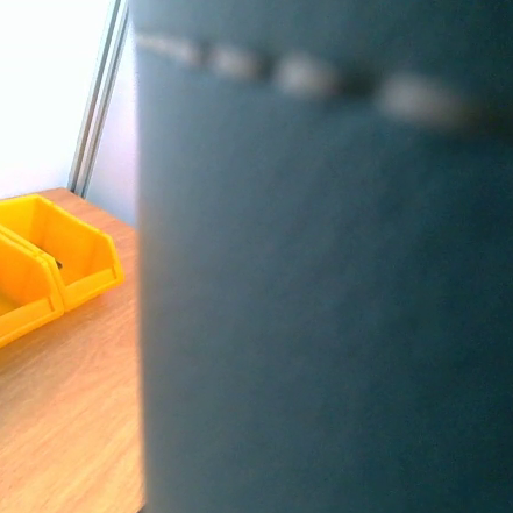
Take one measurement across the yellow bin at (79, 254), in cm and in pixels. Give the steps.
Real size ≈ 18.3 cm
Opposite edges: (16, 198), (105, 290)
Size in the image = √((105 - 16)² + (290 - 198)²) = 128 px
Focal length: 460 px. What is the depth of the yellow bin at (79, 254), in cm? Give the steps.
Distance from the camera = focal length · real size / size in the image = 460 · 18.3 / 128 = 65.8 cm
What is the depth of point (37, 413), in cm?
44.9
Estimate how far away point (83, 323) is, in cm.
58.6
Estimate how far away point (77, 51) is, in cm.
75.6
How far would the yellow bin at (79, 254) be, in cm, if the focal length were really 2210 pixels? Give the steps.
Distance from the camera = focal length · real size / size in the image = 2210 · 18.3 / 128 = 316.0 cm
